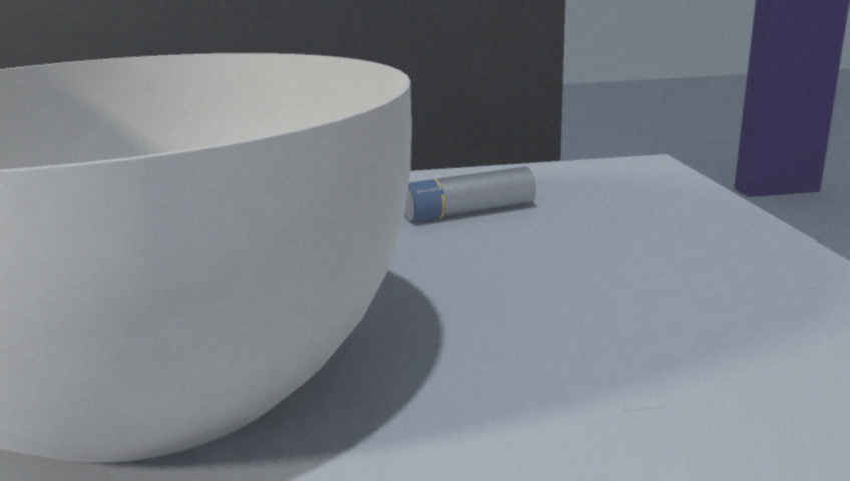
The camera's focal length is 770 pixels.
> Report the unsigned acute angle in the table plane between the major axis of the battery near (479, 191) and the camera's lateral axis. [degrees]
~21°
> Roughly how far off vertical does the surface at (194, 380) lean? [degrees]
~28°
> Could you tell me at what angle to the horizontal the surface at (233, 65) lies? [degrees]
~90°
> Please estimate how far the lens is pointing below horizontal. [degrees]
~21°
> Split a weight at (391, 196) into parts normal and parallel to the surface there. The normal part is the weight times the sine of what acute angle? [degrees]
~5°
